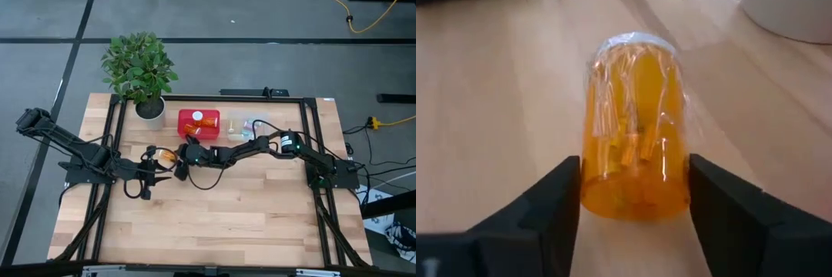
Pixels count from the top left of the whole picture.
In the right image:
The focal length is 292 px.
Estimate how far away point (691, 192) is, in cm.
10.0
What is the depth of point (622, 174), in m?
0.089
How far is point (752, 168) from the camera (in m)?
0.138
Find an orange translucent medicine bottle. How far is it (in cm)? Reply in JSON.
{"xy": [633, 129], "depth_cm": 9.6}
